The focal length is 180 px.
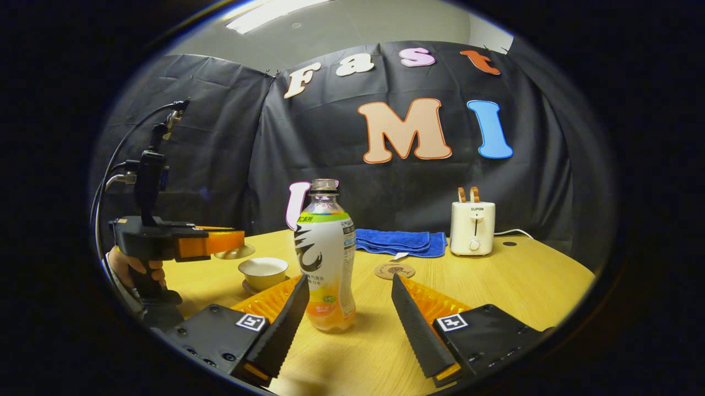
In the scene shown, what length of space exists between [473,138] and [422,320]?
0.68 metres

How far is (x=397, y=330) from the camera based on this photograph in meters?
0.17

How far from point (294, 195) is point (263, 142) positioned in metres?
0.43

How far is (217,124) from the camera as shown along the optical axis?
790 mm

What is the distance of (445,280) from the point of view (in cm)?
28.3

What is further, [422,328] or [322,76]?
[322,76]

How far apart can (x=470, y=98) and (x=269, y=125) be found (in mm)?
1086

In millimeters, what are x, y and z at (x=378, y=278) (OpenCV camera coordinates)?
(50, 178, 332)

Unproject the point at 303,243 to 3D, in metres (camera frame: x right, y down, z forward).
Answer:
(-0.043, 0.040, 0.144)

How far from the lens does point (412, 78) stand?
57.7 cm

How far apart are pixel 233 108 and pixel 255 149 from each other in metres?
0.43

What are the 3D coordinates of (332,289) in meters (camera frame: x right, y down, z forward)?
(-0.021, 0.096, 0.152)

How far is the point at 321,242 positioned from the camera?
5.63 inches

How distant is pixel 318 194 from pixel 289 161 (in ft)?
2.72

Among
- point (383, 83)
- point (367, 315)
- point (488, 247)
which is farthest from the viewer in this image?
point (383, 83)

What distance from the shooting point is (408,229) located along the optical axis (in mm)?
678

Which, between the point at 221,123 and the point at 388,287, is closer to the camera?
the point at 388,287

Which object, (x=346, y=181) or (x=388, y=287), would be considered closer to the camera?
(x=388, y=287)

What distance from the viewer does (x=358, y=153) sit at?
29.12 inches

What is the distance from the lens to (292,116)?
89.7cm

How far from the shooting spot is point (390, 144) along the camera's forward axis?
663 millimetres

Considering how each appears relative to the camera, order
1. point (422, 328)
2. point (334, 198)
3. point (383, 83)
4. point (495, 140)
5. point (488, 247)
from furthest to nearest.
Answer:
point (383, 83) → point (495, 140) → point (488, 247) → point (334, 198) → point (422, 328)

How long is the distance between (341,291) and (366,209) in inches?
23.87
